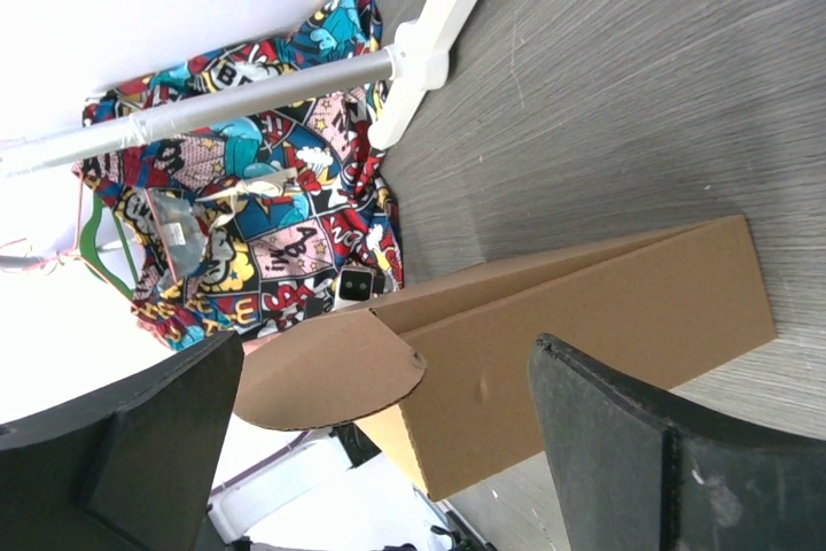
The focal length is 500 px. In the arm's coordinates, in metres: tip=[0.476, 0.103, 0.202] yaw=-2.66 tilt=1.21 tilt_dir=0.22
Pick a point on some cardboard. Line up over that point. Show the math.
Cardboard: at (652, 297)
Going straight down, the gripper lands at: (799, 229)
Error right in the picture ≈ -0.008 m
Error up in the picture ≈ -0.025 m
Picture right, in the arm's axes = (cos(yaw), sin(yaw)) = (cos(-2.66), sin(-2.66)) = (-0.886, -0.463)
Picture up, in the arm's axes = (-sin(yaw), cos(yaw)) = (0.463, -0.886)
Move = error right × picture right + error up × picture up = -0.008 × (-0.886, -0.463) + (-0.025) × (0.463, -0.886) = (-0.004, 0.026) m
Goal = tip + move = (0.476, 0.103) + (-0.004, 0.026) = (0.472, 0.129) m
Distance to move = √((-0.004)² + 0.026²) = 0.026 m
Lined up already (within 0.02 m)? 0.026 ≥ 0.02, so no
